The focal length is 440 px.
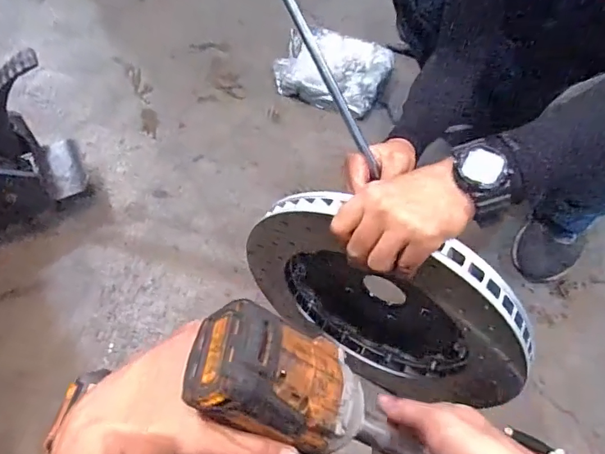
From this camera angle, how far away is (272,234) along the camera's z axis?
57.2 cm

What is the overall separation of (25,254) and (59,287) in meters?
0.105

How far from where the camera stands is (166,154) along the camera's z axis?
0.978 meters

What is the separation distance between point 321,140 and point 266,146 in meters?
0.124

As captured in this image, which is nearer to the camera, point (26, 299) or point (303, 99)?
point (26, 299)

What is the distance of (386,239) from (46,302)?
668mm

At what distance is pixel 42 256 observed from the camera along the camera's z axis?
83.1 centimetres

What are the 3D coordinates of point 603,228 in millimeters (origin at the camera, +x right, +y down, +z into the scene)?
(617, 3, 909)

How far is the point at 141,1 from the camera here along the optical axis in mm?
1342

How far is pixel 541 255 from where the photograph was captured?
0.825 meters

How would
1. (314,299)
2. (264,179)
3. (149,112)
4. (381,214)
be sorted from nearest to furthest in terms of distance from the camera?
(381,214) < (314,299) < (264,179) < (149,112)

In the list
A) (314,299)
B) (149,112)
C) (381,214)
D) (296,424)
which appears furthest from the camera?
(149,112)

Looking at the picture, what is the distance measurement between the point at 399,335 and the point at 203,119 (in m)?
0.683

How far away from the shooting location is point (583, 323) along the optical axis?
30.94 inches

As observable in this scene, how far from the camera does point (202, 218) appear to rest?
0.885 m

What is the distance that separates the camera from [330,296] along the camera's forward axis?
0.669m

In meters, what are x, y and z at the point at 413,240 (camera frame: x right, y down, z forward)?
(0.098, 0.012, 0.390)

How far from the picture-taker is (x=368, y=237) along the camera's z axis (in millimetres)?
413

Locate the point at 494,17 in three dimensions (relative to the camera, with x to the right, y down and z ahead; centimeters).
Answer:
(27.0, -29.4, 62.2)

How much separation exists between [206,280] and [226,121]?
0.413m

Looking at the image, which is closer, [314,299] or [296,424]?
[296,424]

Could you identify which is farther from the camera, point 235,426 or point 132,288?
point 132,288

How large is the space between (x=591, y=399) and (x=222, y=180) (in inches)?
30.49
